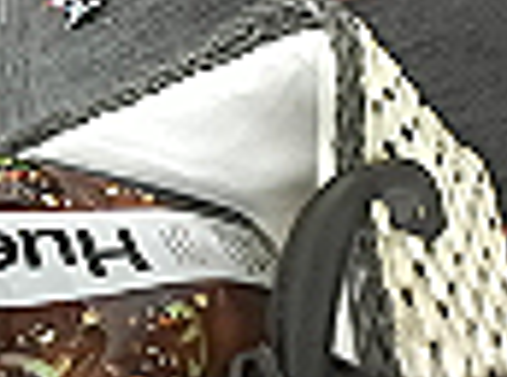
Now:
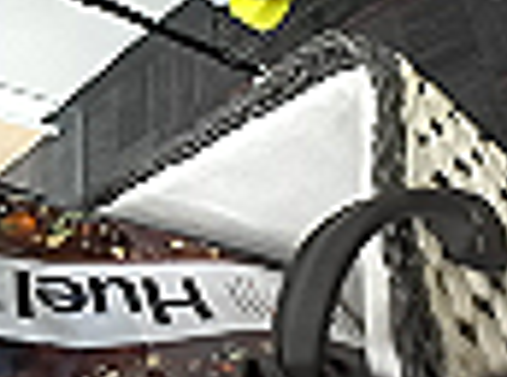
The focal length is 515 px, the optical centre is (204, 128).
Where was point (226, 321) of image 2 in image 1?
[162, 272]
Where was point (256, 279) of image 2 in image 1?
[191, 227]
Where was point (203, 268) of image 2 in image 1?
[138, 215]
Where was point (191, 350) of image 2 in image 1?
[128, 304]
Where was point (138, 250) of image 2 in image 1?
[70, 197]
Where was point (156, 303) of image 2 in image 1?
[91, 255]
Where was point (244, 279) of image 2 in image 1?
[179, 227]
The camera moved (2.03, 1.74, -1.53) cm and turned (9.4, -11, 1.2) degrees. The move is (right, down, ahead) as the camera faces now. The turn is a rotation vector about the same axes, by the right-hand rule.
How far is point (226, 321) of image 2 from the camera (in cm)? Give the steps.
Same point in image 1: (162, 272)
Lens distortion: small
Corrected for the turn = (162, 272) rotated by (-9.4, 11, -1.2) degrees = (266, 369)
Shift in y = 369 − 321 = 48 px
Pixels from centre = 369 − 128 = 241 px
Depth = (focal length × move down − pixels from centre × move ahead) / shift = (515 × 1.74 − 241 × (-1.53)) / 48 = (896.1 − (-368.73)) / 48 = 1264.83 / 48 = 26.4 cm
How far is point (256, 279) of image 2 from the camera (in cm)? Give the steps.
Same point in image 1: (191, 227)
Lens distortion: small
Corrected for the turn = (191, 227) rotated by (-9.4, 11, -1.2) degrees = (296, 320)
Shift in y = 320 − 279 = 41 px
Pixels from centre = 320 − 128 = 192 px
Depth = (focal length × move down − pixels from centre × move ahead) / shift = (515 × 1.74 − 192 × (-1.53)) / 41 = (896.1 − (-293.76)) / 41 = 1189.86 / 41 = 29.0 cm
